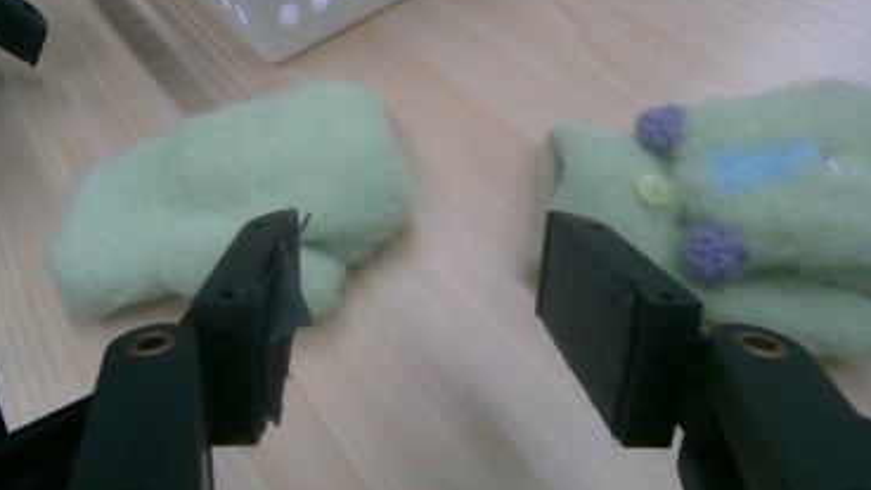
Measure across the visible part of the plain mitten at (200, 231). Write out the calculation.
Physical size ≈ 11.4 cm
Edge pixels: (50, 273), (409, 174)
Apparent size = √((409 - 50)² + (273 - 174)²) = 372 px
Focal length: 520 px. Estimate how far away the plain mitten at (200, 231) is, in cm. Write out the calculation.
Distance = focal length · physical size / apparent size = 520 · 11.4 / 372 = 15.9 cm
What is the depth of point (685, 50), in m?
0.208
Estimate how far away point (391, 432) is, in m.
0.139
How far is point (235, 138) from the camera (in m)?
0.167
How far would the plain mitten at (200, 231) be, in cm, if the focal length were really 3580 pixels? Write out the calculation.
Distance = focal length · physical size / apparent size = 3580 · 11.4 / 372 = 109.7 cm
